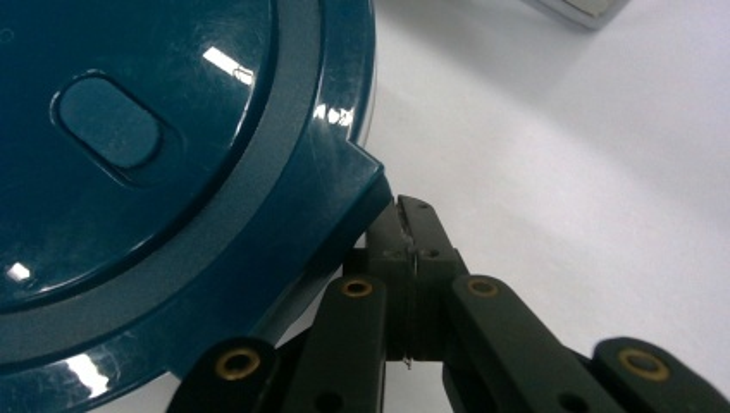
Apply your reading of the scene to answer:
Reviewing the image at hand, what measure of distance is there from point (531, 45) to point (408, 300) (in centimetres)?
12.1

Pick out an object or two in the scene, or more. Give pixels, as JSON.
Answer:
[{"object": "teal lid", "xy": [157, 172]}]

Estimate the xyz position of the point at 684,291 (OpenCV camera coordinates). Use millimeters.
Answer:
(110, 29, 127)

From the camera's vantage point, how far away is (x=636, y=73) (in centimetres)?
14.3

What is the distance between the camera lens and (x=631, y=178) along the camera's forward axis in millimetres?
135

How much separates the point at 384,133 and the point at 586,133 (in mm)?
75

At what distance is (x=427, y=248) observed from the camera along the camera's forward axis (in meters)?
0.085

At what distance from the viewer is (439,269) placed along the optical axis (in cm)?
8.0

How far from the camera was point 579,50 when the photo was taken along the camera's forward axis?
14.6 centimetres

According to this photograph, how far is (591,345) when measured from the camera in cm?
12.5

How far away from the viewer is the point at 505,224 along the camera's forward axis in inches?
5.25

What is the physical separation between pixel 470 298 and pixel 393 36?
0.117 meters

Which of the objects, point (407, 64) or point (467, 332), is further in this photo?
point (407, 64)

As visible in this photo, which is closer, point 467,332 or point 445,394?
point 467,332

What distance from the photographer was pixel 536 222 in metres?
0.133

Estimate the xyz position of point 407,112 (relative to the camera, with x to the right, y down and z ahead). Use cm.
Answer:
(1.6, -3.6, 14.3)

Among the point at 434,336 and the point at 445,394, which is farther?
the point at 445,394

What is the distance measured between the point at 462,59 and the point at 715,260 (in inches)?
4.51
